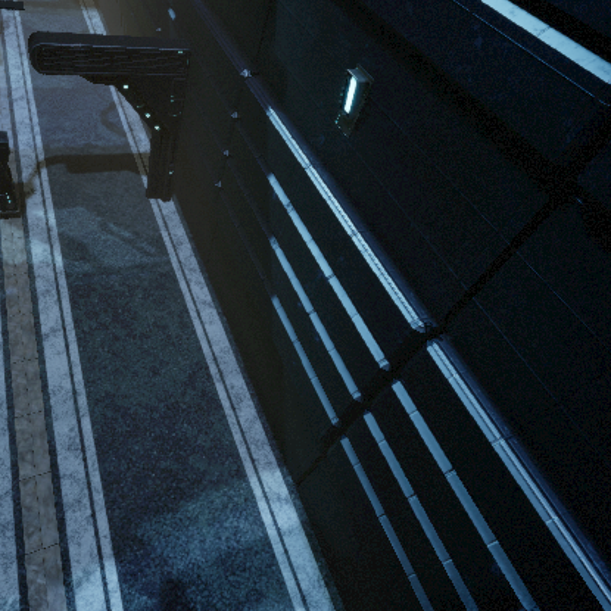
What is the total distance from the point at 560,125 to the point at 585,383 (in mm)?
2240

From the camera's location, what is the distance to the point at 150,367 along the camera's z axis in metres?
10.8

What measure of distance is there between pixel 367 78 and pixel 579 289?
355 cm

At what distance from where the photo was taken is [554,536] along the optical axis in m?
4.97

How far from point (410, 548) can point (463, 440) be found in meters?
2.17

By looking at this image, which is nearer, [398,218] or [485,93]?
[485,93]

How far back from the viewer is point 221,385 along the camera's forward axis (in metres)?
11.2

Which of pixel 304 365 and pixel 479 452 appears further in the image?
pixel 304 365

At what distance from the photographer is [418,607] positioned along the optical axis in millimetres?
7052

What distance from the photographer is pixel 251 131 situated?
28.3 ft

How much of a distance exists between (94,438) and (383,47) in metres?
8.82

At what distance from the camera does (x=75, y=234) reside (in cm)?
1229

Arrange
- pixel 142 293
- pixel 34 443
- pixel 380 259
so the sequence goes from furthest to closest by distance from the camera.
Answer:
pixel 142 293
pixel 34 443
pixel 380 259

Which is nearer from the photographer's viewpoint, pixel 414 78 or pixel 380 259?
pixel 414 78

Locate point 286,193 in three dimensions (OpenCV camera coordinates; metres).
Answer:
(-0.37, -2.01, 8.18)

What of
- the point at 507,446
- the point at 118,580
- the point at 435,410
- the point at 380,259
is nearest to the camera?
the point at 507,446

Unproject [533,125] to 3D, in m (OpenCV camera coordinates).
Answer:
(1.93, -1.57, 4.15)

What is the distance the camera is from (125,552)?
28.5ft

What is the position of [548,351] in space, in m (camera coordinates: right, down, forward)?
(2.22, 0.38, 4.80)

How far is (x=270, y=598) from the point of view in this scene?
913cm

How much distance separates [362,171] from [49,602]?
334 inches

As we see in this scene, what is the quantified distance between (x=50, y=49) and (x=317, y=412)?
30.4ft

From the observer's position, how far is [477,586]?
5.99 m
